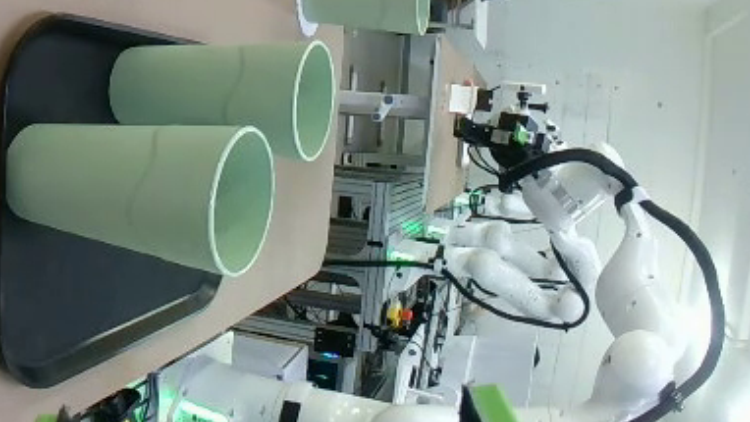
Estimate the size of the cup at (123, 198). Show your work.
Actual span ≈ 17.0 cm
Endpoints: (6, 197), (271, 201)
Apparent span = sqrt((271 - 6)^2 + (201 - 197)^2) = 265 px
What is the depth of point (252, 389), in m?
0.993
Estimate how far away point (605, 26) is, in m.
4.682
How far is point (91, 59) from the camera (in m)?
0.514
